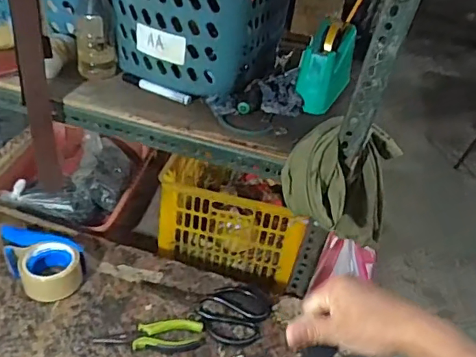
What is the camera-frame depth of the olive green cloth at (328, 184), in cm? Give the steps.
Edge pixels: (374, 124), (343, 238)
Real size across the line of sight: about 17.9 cm
Apparent size = sqrt((374 - 343)^2 + (238 - 124)^2) = 118 px
Focal length: about 490 px
Depth = focal length * real size / apparent size = 490 * 17.9 / 118 = 74.3 cm
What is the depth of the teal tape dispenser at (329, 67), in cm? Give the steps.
Edge pixels: (333, 19), (317, 115)
Real size across the line of sight: about 16.5 cm
Apparent size = sqrt((333 - 317)^2 + (115 - 19)^2) = 97 px
Depth = focal length * real size / apparent size = 490 * 16.5 / 97 = 83.4 cm
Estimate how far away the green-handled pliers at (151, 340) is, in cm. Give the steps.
Edge pixels: (92, 340), (203, 331)
Real size across the line of sight: about 17.3 cm
Apparent size = sqrt((203 - 92)^2 + (340 - 331)^2) = 111 px
Depth = focal length * real size / apparent size = 490 * 17.3 / 111 = 76.4 cm
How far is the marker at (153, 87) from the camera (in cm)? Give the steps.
Edge pixels: (122, 76), (191, 101)
Real size across the line of sight: about 12.5 cm
Apparent size = sqrt((191 - 122)^2 + (101 - 76)^2) = 73 px
Depth = focal length * real size / apparent size = 490 * 12.5 / 73 = 83.9 cm
